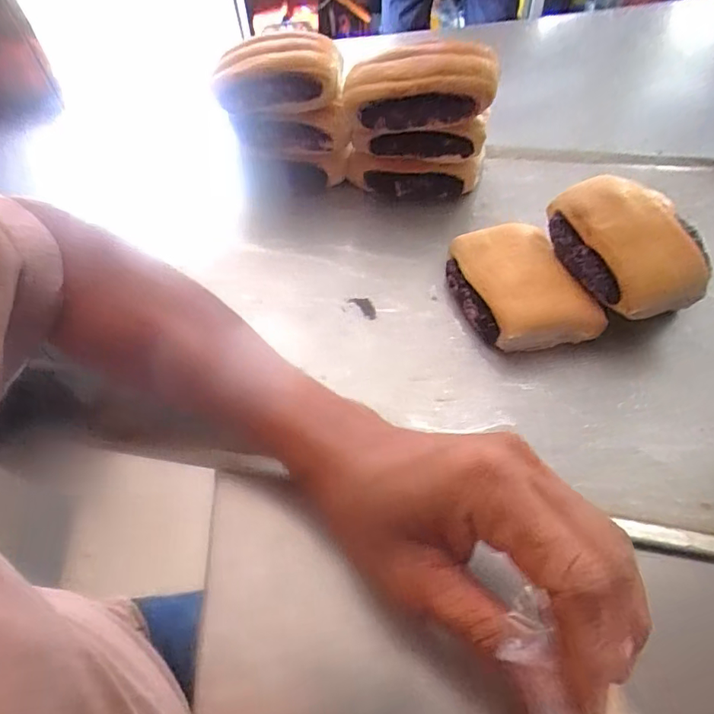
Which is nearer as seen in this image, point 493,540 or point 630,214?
point 493,540

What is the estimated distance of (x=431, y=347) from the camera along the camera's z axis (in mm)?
380

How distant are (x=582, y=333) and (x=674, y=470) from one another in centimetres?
10.2

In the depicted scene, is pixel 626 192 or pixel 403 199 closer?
pixel 626 192

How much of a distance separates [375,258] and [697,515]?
28.7 centimetres

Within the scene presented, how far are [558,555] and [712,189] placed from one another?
433 mm

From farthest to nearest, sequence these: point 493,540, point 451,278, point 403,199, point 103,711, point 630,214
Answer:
1. point 403,199
2. point 451,278
3. point 630,214
4. point 103,711
5. point 493,540

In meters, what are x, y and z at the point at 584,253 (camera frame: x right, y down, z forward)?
(0.154, -0.070, 0.361)

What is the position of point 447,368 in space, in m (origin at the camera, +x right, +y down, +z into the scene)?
(0.064, 0.008, 0.368)

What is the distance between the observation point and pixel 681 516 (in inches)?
11.75

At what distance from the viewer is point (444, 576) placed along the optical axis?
192 millimetres

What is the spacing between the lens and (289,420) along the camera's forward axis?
247 mm

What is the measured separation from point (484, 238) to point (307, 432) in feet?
0.77

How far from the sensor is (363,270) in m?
0.43

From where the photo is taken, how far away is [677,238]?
0.33m

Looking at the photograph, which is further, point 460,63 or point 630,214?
point 460,63

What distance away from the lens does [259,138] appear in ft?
1.54

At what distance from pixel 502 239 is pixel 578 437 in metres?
0.15

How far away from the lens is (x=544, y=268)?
0.37 m

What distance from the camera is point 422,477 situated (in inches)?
7.75

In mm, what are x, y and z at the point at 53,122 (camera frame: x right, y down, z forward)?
(-405, -312, 694)

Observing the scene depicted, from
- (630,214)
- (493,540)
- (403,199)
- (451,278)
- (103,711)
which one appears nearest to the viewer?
(493,540)

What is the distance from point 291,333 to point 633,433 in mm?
241
